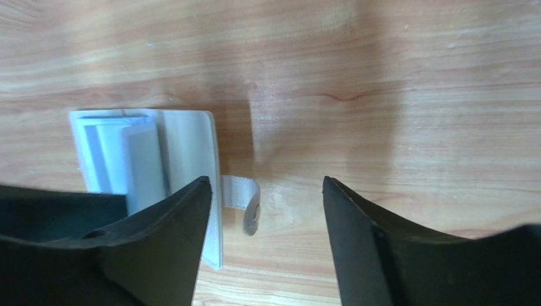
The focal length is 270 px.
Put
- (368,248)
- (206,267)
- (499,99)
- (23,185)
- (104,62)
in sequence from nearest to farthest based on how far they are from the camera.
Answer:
(368,248) < (499,99) < (104,62) < (206,267) < (23,185)

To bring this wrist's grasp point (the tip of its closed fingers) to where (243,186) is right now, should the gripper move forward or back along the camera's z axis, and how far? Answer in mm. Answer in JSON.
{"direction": "forward", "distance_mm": 49}

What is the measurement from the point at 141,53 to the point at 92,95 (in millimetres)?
63

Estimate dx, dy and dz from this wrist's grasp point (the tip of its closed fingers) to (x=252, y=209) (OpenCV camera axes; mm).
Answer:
(-5, 23, 45)

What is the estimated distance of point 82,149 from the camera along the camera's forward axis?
0.225 metres

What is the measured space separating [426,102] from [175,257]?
14.7 cm

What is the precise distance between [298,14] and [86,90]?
182mm

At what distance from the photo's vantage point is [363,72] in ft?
0.511

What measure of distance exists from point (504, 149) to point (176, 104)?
20.3 cm

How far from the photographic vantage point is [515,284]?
41 mm

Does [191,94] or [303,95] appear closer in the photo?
[303,95]

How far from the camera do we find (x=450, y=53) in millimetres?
141

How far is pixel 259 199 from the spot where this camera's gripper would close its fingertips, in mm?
50

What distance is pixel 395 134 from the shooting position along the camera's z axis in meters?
0.159

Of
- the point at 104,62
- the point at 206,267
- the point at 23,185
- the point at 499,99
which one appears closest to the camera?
the point at 499,99

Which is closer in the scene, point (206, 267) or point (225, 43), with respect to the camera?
point (225, 43)

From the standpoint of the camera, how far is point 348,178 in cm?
17.5

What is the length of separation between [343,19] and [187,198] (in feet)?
0.414

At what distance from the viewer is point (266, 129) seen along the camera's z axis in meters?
0.183

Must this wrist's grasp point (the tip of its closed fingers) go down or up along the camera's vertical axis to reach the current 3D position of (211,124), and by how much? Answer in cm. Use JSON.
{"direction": "up", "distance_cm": 3.4}

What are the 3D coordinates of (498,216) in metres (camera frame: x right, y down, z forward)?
(0.131, 0.037, 0.153)

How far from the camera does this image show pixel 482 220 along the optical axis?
156 mm

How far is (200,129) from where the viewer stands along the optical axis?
0.171 m

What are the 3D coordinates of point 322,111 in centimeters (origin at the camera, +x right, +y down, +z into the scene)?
(3.4, -2.5, 16.9)

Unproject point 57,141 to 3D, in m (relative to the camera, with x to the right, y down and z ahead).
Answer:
(-0.194, -0.010, 0.250)

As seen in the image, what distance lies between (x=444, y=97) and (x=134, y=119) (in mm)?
205

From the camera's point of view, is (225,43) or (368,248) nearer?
(368,248)
